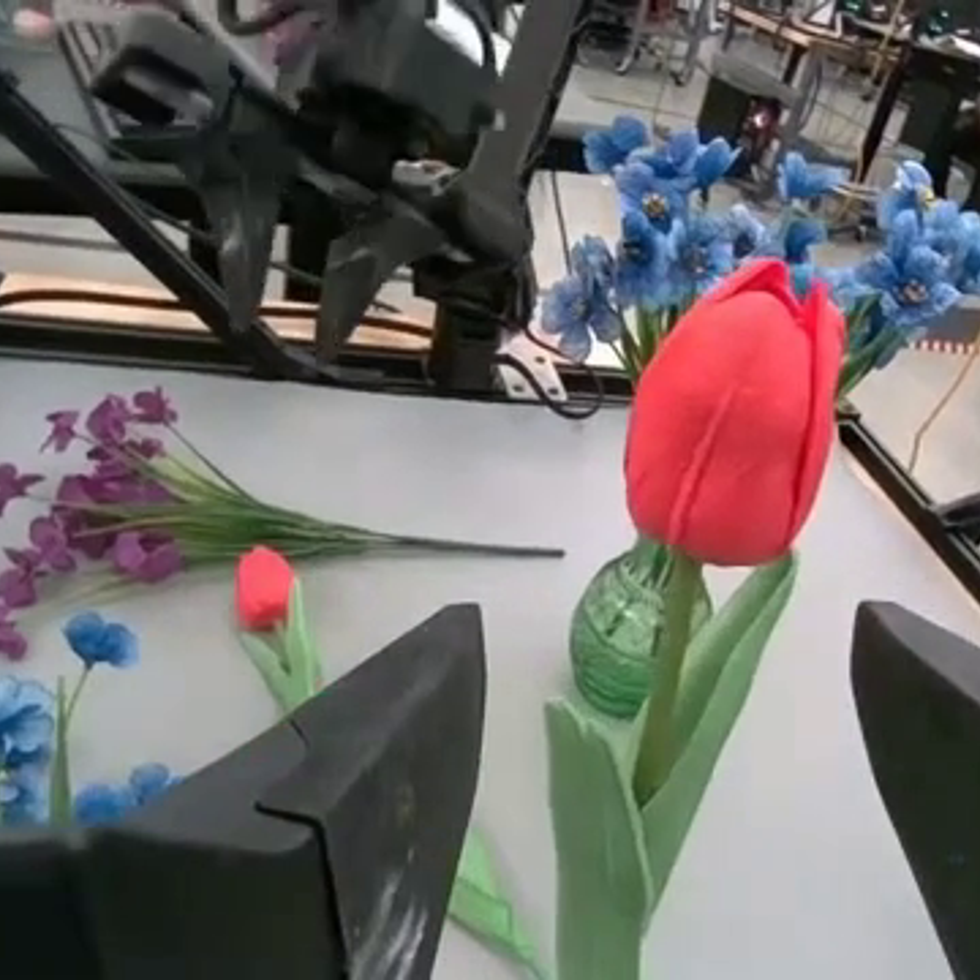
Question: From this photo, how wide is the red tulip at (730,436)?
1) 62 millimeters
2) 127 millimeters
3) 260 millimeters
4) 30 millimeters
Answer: 4)

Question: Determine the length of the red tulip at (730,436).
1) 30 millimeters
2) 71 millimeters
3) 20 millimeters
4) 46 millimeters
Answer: 4)

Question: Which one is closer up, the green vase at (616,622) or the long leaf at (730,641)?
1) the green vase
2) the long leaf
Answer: 2)

